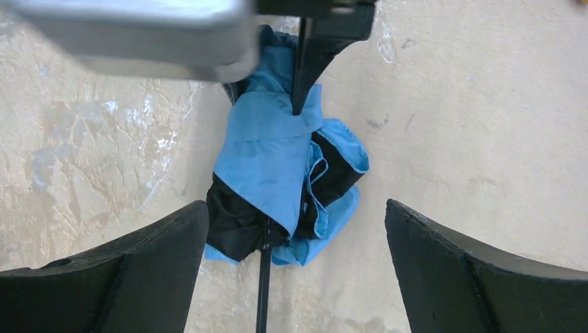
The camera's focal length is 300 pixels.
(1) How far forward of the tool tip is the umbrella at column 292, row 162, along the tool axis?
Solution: Roughly 5.9 cm.
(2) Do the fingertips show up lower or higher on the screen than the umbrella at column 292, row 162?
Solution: Lower.
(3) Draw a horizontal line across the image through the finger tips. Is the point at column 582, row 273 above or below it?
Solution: Below.
